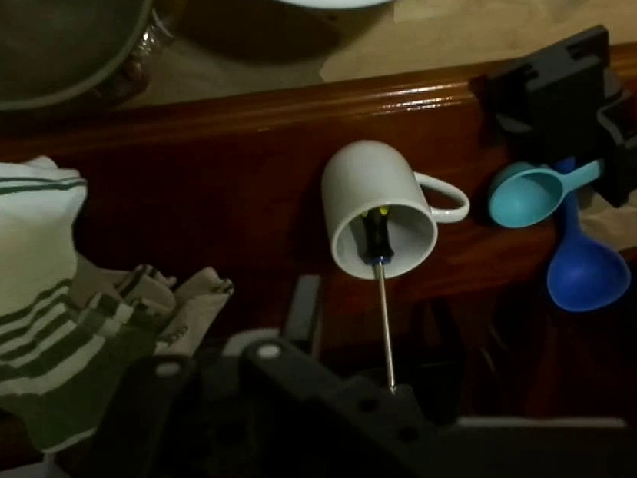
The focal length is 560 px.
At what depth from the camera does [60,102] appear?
1.471 ft

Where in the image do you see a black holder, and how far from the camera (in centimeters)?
(552, 104), 42.2 centimeters

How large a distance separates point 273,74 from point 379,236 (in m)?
0.244

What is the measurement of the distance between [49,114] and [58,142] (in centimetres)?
3.1

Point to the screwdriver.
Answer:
(386, 320)

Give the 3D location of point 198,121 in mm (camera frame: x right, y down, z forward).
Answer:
(-94, -93, 457)

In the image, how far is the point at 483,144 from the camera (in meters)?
0.496

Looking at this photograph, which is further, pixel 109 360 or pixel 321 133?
pixel 321 133

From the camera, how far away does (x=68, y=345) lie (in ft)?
1.214

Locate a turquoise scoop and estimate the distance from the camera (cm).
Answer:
(525, 197), 52.7 cm

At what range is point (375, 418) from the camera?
0.088 m

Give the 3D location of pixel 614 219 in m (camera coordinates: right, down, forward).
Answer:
(0.316, -0.021, 0.579)

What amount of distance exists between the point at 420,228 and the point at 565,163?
0.158 m

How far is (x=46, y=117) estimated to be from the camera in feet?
1.537

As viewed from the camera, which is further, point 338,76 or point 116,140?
point 338,76

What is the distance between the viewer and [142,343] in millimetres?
409

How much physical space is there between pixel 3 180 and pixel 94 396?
16.2 cm

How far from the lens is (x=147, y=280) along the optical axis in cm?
52.5

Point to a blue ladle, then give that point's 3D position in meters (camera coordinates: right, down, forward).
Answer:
(588, 273), at (0.300, 0.038, 0.605)

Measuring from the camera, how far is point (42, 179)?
1.380 feet

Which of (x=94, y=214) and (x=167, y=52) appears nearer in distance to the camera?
(x=94, y=214)
